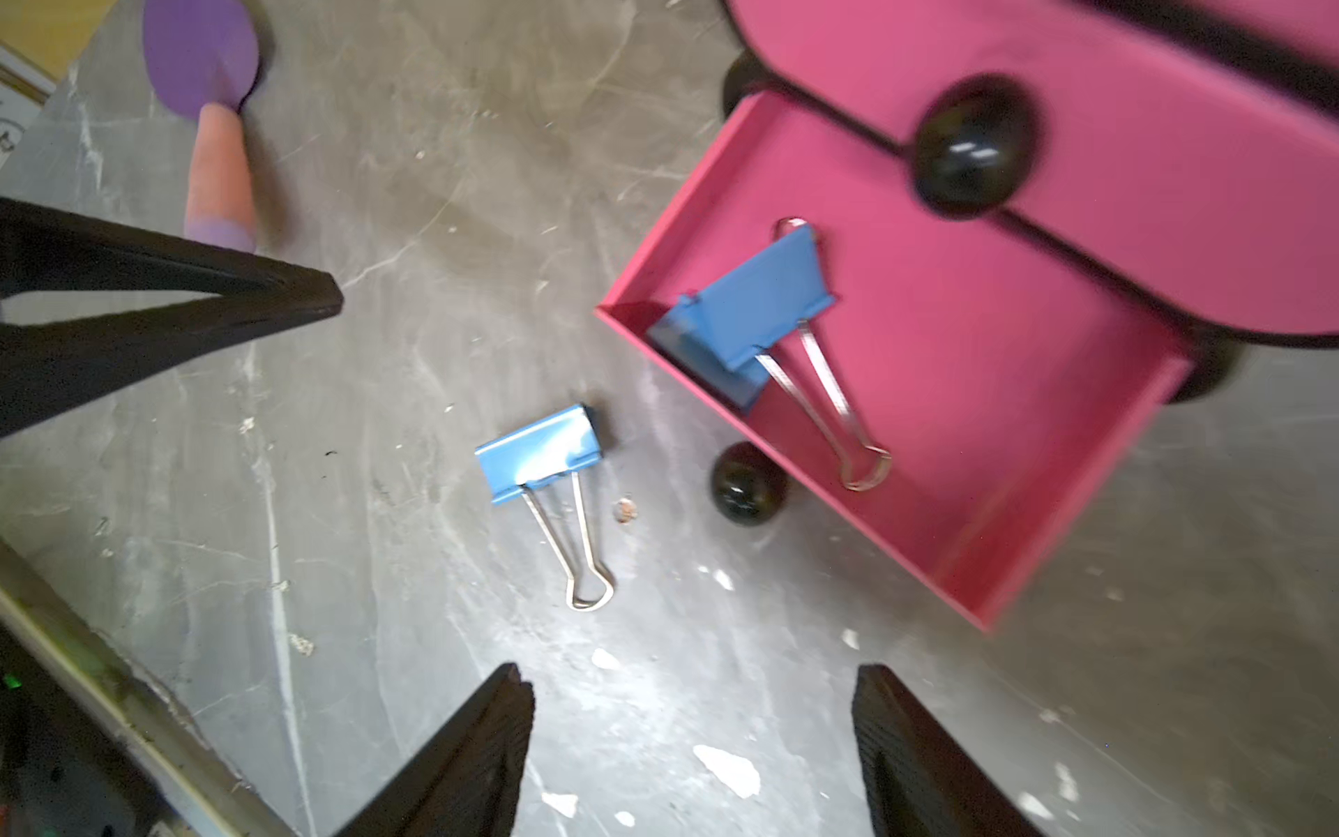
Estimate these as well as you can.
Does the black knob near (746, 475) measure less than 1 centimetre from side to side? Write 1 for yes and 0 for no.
0

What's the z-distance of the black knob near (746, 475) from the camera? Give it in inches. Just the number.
6.8

